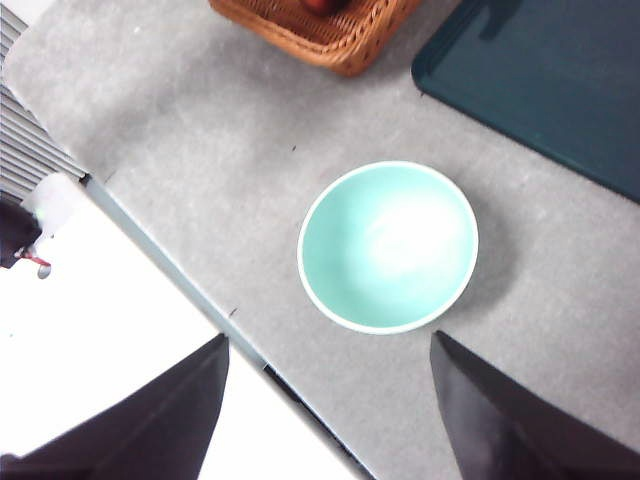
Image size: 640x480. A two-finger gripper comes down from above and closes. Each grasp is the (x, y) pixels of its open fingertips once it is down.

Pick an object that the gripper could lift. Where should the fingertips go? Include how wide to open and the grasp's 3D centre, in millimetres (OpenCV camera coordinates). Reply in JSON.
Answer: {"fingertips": [[391, 222], [408, 159]], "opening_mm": 56, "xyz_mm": [57, -38, 353]}

